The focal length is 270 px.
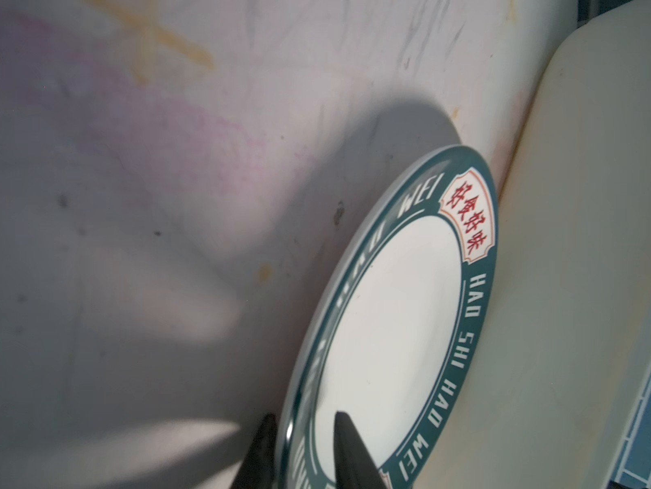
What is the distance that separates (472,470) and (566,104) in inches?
9.37

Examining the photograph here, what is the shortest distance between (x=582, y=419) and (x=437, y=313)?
0.303 ft

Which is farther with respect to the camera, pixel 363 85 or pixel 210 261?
pixel 363 85

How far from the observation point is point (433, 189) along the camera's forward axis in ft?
0.342

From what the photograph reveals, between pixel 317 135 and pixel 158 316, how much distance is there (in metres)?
0.062

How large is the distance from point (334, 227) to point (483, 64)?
5.07 inches

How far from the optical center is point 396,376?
14.0 centimetres

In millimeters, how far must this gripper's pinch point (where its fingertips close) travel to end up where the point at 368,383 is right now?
41

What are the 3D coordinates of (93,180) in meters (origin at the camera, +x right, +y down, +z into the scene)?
(-0.042, -0.011, 0.047)

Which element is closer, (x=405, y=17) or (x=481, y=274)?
(x=405, y=17)

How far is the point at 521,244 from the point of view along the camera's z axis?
199 mm

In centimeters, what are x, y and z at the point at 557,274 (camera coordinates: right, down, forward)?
(14.1, 1.8, 17.9)

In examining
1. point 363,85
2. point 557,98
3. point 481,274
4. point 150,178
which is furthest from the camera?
point 557,98

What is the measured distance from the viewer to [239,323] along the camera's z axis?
7.3 cm

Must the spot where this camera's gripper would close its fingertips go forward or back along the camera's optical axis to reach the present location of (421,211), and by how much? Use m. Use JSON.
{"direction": "forward", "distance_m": 0.018}

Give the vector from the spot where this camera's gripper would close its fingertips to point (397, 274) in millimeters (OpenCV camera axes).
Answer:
(38, -46, 26)

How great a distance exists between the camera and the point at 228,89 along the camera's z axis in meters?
0.063

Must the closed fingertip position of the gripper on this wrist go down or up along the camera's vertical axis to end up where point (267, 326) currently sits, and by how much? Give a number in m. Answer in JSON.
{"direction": "up", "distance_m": 0.035}

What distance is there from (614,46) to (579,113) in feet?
0.128

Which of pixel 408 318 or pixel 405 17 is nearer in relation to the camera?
pixel 405 17

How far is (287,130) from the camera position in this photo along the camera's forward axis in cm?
7.5

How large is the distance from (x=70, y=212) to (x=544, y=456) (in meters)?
0.237

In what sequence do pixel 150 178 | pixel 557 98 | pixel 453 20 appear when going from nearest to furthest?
pixel 150 178 < pixel 453 20 < pixel 557 98

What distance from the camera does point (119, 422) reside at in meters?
0.056

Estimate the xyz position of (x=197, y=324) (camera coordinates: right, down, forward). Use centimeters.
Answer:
(-3.2, 1.9, 6.5)

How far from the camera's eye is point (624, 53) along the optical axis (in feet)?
0.626

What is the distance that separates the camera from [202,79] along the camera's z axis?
58 mm
